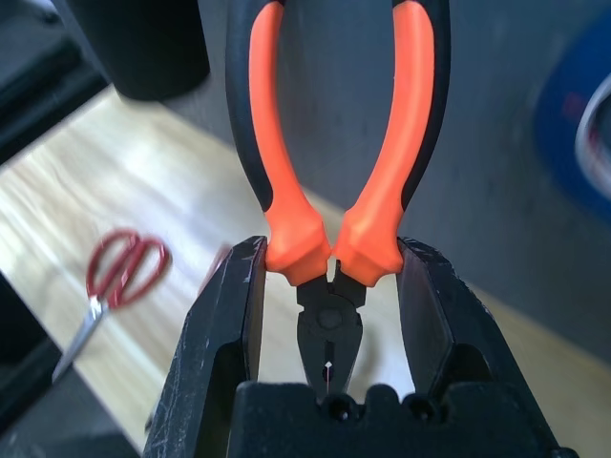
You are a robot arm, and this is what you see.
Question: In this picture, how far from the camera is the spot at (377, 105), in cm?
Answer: 25.3 cm

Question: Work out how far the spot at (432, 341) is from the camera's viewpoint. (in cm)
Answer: 8.8 cm

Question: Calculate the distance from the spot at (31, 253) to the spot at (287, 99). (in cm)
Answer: 36.8 cm

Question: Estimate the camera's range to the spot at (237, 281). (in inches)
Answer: 3.7 in

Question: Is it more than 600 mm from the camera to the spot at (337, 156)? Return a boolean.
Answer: False

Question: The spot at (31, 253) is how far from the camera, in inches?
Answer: 17.9 in

